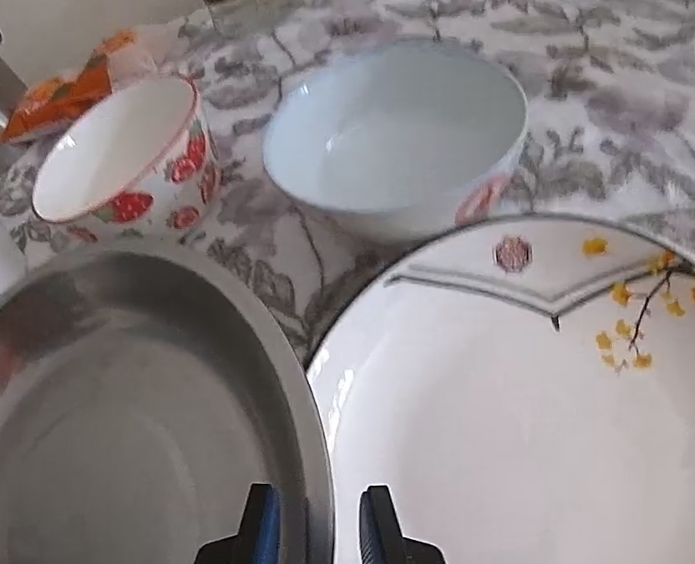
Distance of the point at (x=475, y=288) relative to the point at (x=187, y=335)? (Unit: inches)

4.5 inches.

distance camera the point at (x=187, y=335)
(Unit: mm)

189 millimetres.

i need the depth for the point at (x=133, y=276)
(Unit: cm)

19.1 centimetres.

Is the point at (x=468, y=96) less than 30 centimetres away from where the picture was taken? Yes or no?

Yes.

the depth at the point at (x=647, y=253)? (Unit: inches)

6.8 inches.

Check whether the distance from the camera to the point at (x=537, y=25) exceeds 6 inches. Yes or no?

Yes.

